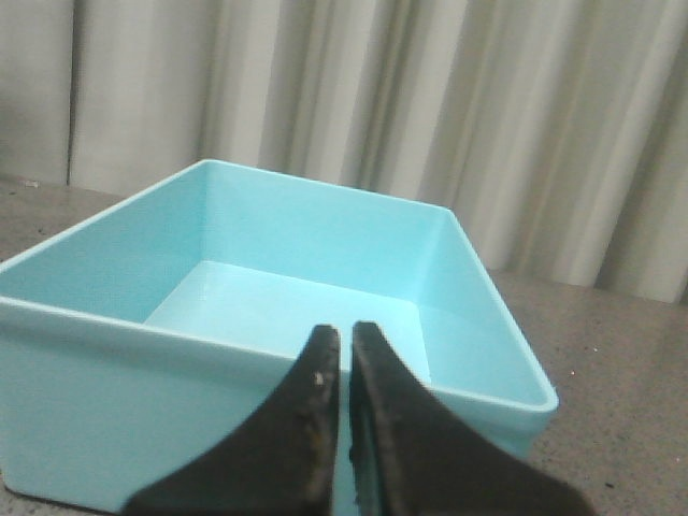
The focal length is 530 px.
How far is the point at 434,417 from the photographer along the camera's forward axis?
74 millimetres

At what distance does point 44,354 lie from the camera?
0.21 meters

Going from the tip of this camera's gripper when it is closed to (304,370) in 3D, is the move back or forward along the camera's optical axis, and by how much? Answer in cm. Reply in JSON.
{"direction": "back", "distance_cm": 2.8}

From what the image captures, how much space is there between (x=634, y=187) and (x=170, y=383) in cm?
68.2

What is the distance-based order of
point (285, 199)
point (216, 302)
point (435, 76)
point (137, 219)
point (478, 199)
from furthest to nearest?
point (478, 199) > point (435, 76) > point (285, 199) > point (216, 302) > point (137, 219)

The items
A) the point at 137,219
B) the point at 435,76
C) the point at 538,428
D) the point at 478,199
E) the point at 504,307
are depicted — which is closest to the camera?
the point at 538,428

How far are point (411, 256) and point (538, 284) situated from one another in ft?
0.88

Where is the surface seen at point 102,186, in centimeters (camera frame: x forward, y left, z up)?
(67.1, 30.5, 6.3)

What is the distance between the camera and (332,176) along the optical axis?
2.232 feet

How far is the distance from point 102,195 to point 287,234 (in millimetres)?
285

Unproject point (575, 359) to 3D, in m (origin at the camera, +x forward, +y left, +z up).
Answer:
(0.510, -0.221, -0.117)

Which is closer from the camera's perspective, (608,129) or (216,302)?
(216,302)

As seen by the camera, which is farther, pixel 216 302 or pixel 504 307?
pixel 216 302

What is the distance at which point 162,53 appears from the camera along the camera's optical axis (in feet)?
2.03

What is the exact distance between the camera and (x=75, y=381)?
219 millimetres

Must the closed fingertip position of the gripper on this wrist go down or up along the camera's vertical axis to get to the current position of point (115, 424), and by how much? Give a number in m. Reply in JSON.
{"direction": "down", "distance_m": 0.046}

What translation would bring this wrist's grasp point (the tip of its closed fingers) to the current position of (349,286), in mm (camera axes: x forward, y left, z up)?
(418, -6, -17)

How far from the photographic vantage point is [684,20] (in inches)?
24.36

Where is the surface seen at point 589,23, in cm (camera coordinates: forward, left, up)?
(65.1, -29.8, 26.0)

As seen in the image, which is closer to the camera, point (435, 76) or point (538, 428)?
point (538, 428)

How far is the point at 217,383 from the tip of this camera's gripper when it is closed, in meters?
0.11

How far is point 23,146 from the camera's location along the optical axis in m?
0.65

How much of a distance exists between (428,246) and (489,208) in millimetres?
218

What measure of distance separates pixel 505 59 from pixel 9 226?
1.916 ft

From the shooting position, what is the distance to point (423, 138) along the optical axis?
26.15 inches

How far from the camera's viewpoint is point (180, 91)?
0.64m

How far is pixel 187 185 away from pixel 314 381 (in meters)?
0.40
